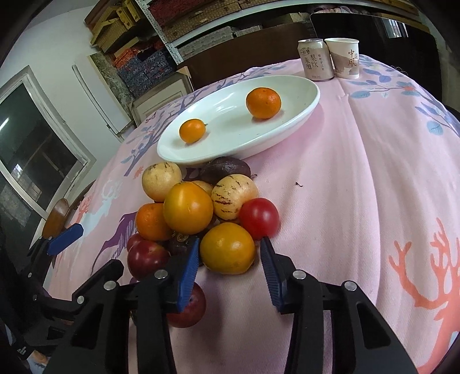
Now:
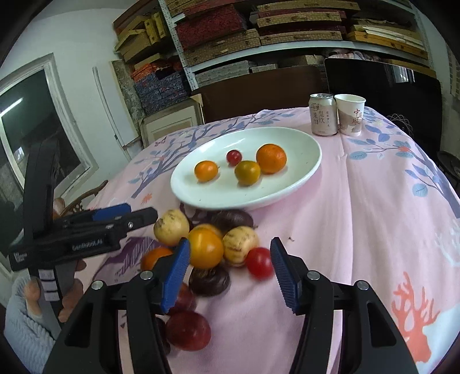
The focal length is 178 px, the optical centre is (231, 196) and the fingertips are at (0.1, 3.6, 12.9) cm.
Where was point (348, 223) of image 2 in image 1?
[363, 161]
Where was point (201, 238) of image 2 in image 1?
[183, 194]
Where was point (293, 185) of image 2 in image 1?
[291, 121]
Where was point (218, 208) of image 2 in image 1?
[205, 158]
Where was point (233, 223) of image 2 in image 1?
[224, 172]
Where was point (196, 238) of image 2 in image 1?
[177, 194]
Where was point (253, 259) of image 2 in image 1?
[247, 214]
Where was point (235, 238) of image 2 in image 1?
[222, 188]
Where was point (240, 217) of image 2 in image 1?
[232, 165]
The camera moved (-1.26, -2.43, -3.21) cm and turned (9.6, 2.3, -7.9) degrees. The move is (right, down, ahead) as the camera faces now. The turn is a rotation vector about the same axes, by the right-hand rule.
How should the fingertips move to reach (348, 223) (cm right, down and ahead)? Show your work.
Match in image 1: (363, 161)
Lens distortion: too large to triangulate
Depth ≈ 16.7 cm
Right of the camera ≈ 13.2 cm
Down from the camera ≈ 3.1 cm
Offset = (right, down, depth) − fingertips = (13.2, 3.1, 16.7) − (0.1, 3.6, 12.9) = (13.1, -0.5, 3.8) cm
If I closed now, would that point be between the fingertips? no
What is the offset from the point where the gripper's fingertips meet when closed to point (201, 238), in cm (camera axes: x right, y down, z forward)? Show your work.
Match in image 1: (183, 194)
Lens distortion: small
Corrected for the turn = (183, 194) rotated by (-9.6, -2.3, 7.9) degrees = (173, 217)
Shift in x = 173 − 201 = -28 px
Pixels from centre = 173 − 231 = -58 px
Depth = (focal length × move right − pixels from centre × move ahead) ÷ shift = (178 × (-1.26) − (-58) × (-3.21)) ÷ (-28) = (-224.28 − 186.18) ÷ (-28) = -410.46 ÷ (-28) = 14.7 cm
Right of the camera = (x − centre x) × depth ÷ focal length = (201 − 231) × 14.7 ÷ 178 = -2.5 cm
Down from the camera = (y − centre y) × depth ÷ focal length = (238 − 196) × 14.7 ÷ 178 = 3.5 cm
Offset = (right, down, depth) − fingertips = (-2.5, 3.5, 14.7) − (0.1, 3.6, 12.9) = (-2.6, -0.1, 1.8) cm
If I closed now, would that point be between the fingertips? no
